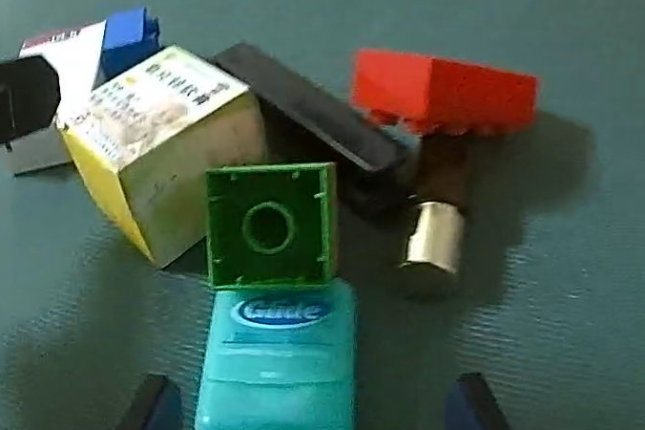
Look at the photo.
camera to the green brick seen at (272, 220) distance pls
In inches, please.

Around 6.0 inches.

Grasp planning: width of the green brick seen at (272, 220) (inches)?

Around 1.3 inches.

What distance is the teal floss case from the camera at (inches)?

Around 5.7 inches.

